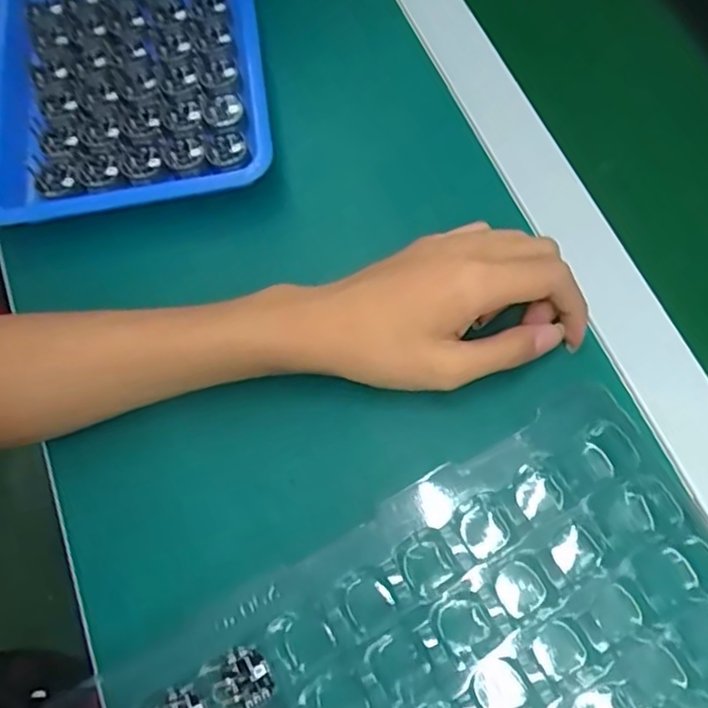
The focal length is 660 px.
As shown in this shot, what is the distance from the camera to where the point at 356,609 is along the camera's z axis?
30.9 centimetres

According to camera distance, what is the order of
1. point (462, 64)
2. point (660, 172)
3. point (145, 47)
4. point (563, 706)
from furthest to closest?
point (462, 64) → point (145, 47) → point (660, 172) → point (563, 706)

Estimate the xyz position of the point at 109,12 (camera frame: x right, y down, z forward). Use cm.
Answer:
(-16.0, -22.5, 45.1)

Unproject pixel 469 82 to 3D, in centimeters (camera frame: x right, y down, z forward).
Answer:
(15.7, -36.6, 88.6)

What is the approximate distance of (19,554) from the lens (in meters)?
1.118

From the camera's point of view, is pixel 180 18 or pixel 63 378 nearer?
pixel 63 378

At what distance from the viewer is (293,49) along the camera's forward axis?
0.415 meters

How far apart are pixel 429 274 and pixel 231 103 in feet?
0.621

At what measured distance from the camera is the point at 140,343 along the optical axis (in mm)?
326

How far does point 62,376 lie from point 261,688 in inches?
6.98

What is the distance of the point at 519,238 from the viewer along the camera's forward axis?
330 mm

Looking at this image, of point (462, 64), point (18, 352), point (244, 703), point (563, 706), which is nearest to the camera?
point (563, 706)

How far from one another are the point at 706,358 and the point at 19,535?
108.5 cm

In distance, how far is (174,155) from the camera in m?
0.409

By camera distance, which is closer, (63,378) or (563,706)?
(563,706)

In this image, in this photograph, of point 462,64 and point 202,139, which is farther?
point 462,64

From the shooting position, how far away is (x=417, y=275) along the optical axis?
320 mm

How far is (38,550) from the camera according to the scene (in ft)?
3.678

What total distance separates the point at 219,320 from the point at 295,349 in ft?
0.126

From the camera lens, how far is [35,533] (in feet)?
3.659

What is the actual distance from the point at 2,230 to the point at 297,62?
0.201 m

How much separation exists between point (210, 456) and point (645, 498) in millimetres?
224

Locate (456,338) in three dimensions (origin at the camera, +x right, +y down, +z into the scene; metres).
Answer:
(0.051, -0.008, 0.324)
